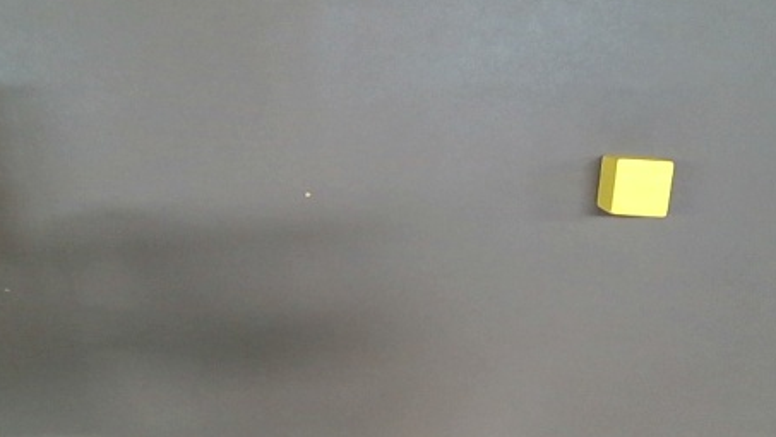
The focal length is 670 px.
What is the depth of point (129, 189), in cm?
62.6
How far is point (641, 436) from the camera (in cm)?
67.7
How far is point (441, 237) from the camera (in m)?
0.633
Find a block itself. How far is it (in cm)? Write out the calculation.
Pixel: (636, 184)
Edges: (600, 183), (670, 189)
Apparent size = sqrt((670 - 600)^2 + (189 - 183)^2) = 70 px
True size ≈ 6.0 cm
Distance from the camera = focal length * true size / apparent size = 670 * 6.0 / 70 = 57.4 cm
